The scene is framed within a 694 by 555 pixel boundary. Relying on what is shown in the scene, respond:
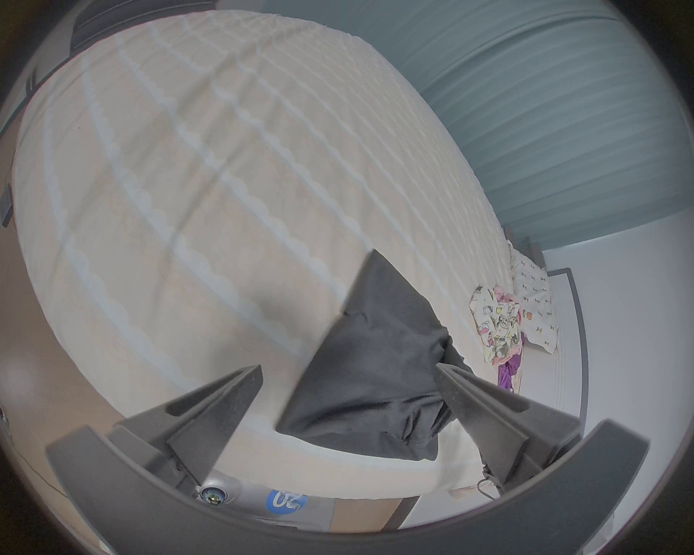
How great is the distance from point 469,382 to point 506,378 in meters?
0.822

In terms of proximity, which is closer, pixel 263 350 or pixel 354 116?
pixel 263 350

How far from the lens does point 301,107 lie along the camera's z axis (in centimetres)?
21.8

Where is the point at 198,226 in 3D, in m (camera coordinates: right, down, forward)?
(-0.125, -0.043, 0.130)

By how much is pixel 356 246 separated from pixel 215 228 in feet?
0.506

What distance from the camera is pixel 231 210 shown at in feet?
0.489

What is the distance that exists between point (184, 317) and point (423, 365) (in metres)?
0.285

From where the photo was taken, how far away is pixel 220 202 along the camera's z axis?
14.4 centimetres

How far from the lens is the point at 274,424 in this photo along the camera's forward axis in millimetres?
134

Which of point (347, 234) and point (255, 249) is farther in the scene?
point (347, 234)

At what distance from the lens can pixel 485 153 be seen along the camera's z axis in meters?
1.006

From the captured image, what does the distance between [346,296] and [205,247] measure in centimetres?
14.6

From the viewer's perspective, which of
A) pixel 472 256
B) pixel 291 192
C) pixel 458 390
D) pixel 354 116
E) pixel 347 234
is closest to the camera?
pixel 458 390

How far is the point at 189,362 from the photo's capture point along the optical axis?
11.0cm

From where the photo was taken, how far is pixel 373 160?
290mm

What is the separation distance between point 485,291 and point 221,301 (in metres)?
0.581

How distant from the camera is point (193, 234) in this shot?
0.127 meters

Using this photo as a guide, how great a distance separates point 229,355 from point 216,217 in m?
0.117

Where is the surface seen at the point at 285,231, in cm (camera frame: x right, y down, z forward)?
(-6.1, -4.5, 17.8)

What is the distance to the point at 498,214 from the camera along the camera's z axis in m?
1.299

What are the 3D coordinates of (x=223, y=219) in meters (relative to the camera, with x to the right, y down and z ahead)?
(-0.109, -0.052, 0.144)

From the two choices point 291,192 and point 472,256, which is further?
point 472,256

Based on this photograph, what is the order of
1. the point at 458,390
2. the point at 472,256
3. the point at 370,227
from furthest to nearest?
the point at 472,256
the point at 370,227
the point at 458,390
